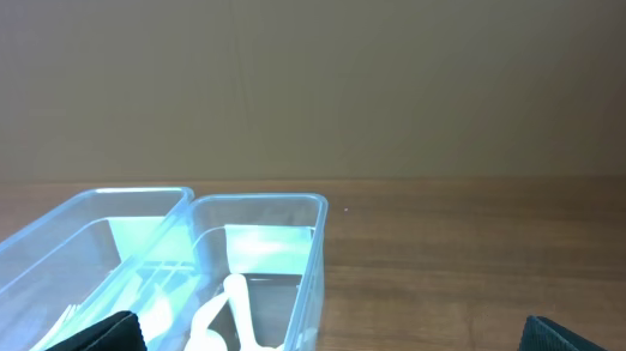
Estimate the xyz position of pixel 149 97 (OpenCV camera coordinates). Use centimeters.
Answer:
(-25.3, -12.0, 61.9)

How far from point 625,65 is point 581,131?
0.315 ft

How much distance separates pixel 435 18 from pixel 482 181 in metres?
0.246

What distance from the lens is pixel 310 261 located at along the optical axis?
10.73 inches

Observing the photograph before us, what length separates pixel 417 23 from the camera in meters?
0.508

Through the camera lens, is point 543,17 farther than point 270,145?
No

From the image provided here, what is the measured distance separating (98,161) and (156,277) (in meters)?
0.438

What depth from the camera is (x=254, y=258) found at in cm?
39.6

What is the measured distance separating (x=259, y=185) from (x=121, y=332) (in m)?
0.543

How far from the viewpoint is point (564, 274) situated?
1.214 feet

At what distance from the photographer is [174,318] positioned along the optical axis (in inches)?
14.22

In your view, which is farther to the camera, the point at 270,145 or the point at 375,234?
the point at 270,145

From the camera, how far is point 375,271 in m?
0.403

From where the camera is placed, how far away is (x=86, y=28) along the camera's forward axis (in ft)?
1.921

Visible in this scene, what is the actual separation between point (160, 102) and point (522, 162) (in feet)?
1.840

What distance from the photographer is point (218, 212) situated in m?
0.382

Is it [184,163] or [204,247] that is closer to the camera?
[204,247]

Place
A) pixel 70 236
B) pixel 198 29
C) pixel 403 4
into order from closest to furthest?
1. pixel 70 236
2. pixel 403 4
3. pixel 198 29

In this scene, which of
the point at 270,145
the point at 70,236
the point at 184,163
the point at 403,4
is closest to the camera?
the point at 70,236

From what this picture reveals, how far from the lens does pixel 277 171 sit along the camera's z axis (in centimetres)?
64.4

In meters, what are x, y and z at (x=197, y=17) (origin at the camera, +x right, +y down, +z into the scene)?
(-0.159, -0.218, 0.551)

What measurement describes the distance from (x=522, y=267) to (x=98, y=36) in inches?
25.18

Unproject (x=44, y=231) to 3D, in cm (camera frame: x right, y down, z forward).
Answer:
(-24.4, 5.2, 36.1)
